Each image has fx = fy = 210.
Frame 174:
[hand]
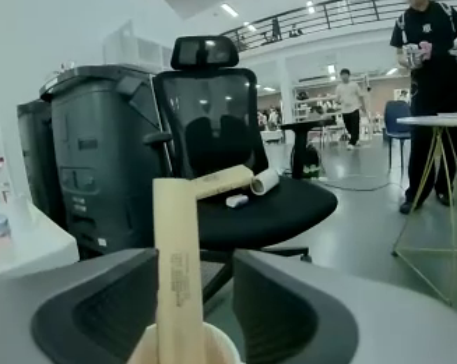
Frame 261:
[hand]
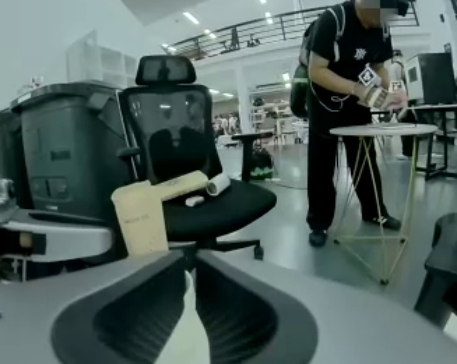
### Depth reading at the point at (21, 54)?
about 112.9 cm

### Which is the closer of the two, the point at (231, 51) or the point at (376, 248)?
the point at (376, 248)

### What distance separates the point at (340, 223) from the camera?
about 122.3 cm

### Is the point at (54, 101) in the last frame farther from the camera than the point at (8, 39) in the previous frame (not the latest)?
no

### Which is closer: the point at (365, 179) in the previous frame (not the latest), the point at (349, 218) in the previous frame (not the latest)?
the point at (349, 218) in the previous frame (not the latest)

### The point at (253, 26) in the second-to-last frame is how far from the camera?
about 519.8 cm

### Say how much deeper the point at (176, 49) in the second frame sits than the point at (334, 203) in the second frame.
about 444.9 cm

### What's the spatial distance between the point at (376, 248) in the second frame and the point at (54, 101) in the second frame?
about 178.1 cm

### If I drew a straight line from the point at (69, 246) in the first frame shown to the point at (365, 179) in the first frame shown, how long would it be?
about 250.2 cm

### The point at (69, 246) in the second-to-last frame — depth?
about 38.0 cm

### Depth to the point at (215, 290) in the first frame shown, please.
about 77.5 cm

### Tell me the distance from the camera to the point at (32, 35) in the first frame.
about 104.0 cm

